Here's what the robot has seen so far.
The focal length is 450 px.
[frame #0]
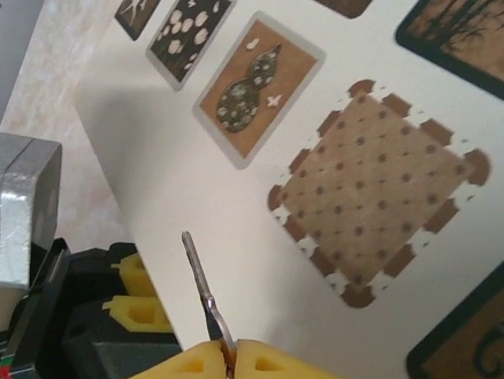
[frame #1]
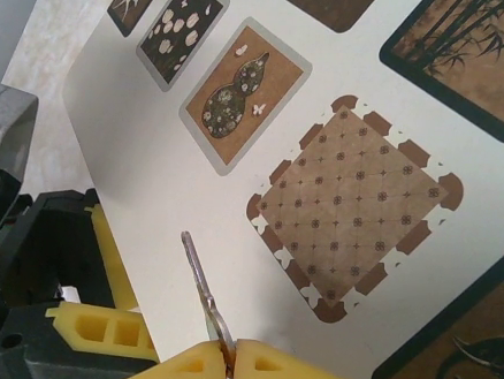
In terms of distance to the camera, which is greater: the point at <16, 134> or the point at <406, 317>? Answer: the point at <16, 134>
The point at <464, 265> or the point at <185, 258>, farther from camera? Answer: the point at <185, 258>
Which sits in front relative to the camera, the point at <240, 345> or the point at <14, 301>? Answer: the point at <240, 345>
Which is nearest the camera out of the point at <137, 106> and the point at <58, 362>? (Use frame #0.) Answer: the point at <58, 362>
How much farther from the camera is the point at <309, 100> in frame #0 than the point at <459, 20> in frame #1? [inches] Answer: 0.9 inches
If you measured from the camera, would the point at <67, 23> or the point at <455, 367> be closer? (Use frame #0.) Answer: the point at <455, 367>
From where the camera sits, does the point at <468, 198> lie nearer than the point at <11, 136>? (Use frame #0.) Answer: yes
